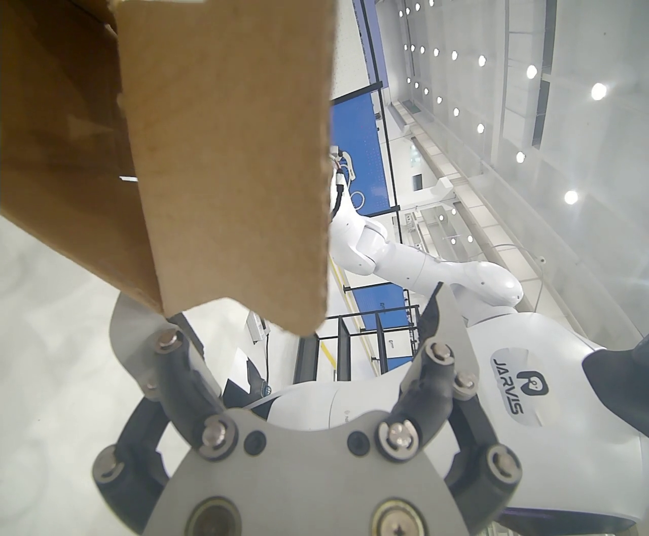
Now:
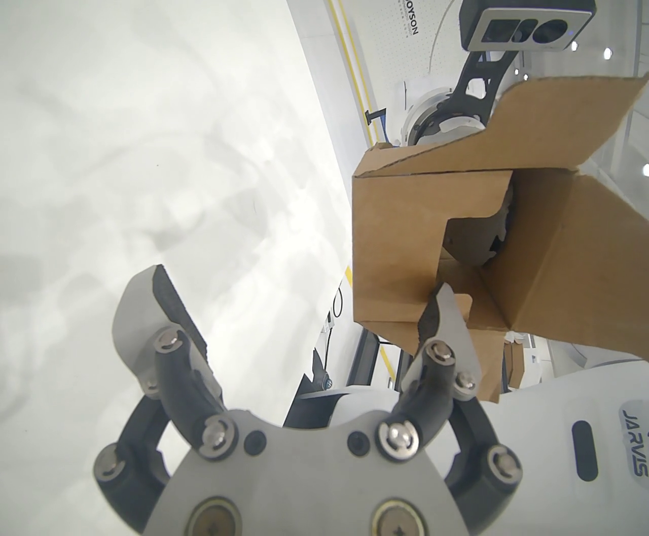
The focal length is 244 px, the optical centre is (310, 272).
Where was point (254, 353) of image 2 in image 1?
hidden
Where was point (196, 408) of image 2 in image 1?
on the gripper
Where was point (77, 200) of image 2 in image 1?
out of view
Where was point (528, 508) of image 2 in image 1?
[436, 461]
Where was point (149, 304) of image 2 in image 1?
moved
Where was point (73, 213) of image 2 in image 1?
out of view
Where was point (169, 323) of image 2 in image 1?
on the gripper
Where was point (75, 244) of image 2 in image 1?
out of view
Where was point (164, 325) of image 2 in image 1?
on the gripper
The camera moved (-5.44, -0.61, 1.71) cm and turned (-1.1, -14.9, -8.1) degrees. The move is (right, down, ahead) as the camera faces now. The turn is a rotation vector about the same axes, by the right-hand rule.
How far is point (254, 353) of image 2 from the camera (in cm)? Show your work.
In image 1: hidden, so can't triangulate
Depth by eye ~ 34.9 cm
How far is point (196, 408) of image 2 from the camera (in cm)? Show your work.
In image 1: it moves with the camera, so can't triangulate
Depth by eye ~ 6.5 cm
